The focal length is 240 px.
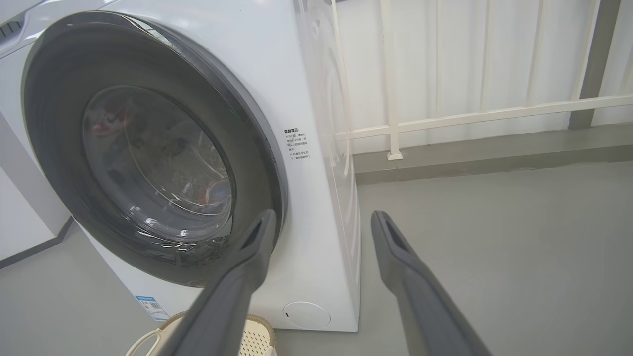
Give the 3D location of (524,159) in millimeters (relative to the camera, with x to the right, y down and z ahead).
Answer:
(809, -71, 892)

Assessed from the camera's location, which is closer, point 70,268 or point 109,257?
point 109,257

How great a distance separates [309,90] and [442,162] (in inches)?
33.51

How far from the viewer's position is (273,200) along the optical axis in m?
0.34

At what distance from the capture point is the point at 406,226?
79.3cm

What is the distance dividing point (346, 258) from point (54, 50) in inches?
20.93

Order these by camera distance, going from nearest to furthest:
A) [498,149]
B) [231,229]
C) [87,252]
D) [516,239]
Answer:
[231,229], [516,239], [498,149], [87,252]

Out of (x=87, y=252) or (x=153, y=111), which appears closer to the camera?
(x=153, y=111)

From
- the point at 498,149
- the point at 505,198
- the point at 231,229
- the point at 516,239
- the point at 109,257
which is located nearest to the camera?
the point at 231,229

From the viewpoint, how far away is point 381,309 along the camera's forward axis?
555mm

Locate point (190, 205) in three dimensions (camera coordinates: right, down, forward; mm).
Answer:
(-256, 58, 496)

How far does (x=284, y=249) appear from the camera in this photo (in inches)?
16.67

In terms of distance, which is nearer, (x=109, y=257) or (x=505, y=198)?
(x=109, y=257)

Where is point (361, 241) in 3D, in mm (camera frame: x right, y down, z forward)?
(152, 202, 766)

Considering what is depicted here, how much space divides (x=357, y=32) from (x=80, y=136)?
91.5 cm

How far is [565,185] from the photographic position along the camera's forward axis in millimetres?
787

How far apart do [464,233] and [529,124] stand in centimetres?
67.5

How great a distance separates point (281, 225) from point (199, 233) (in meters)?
0.21

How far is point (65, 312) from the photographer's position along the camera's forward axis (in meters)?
0.77

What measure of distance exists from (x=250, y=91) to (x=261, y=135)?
0.197ft

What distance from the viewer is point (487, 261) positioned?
0.61m

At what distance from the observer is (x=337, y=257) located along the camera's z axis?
410mm

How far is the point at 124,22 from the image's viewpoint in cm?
26.6
